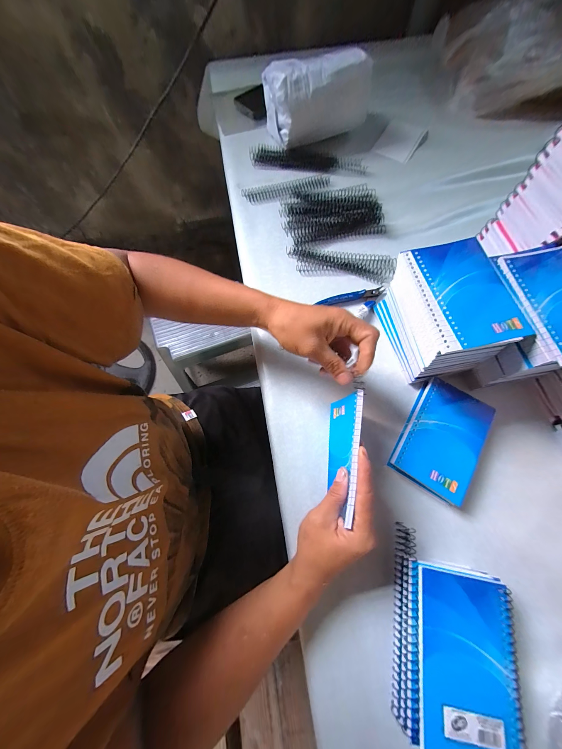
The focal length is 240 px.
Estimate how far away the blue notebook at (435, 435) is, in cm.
30.0
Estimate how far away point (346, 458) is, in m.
0.265
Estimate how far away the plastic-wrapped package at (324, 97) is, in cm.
46.4
